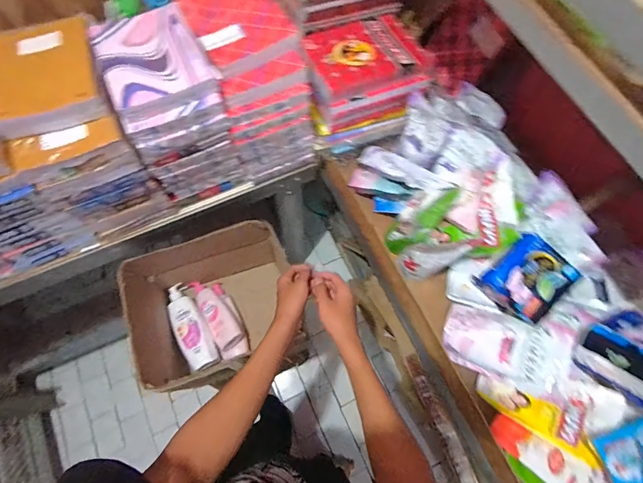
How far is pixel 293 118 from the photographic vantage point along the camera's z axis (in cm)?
69.8

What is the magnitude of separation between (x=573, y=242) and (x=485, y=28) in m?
0.49

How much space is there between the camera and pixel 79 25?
0.64 m

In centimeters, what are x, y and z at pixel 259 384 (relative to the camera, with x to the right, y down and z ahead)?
(-9.0, 20.9, 51.8)

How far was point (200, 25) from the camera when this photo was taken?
24.98 inches

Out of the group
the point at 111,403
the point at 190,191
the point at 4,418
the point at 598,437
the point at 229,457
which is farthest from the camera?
the point at 111,403

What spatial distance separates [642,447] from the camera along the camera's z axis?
20.55 inches

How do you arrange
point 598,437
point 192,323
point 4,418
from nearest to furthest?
1. point 598,437
2. point 192,323
3. point 4,418

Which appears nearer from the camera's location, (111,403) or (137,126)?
(137,126)

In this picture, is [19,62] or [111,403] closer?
[19,62]

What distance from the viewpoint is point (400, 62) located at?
2.464 ft

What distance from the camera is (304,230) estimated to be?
1599 mm

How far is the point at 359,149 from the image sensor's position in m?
0.85

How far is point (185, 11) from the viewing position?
63.6cm

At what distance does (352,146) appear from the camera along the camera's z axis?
82.7 cm

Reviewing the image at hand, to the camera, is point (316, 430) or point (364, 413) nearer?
point (364, 413)

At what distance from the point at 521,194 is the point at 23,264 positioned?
3.277ft

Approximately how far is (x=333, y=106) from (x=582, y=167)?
721 mm

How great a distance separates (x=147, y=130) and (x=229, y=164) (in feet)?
0.63

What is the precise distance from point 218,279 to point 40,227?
48.4 centimetres

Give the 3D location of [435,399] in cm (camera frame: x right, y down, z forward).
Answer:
(27.0, 37.4, 83.6)

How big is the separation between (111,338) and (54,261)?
2.698 feet

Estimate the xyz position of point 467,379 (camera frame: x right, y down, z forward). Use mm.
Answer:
(293, 277, 710)
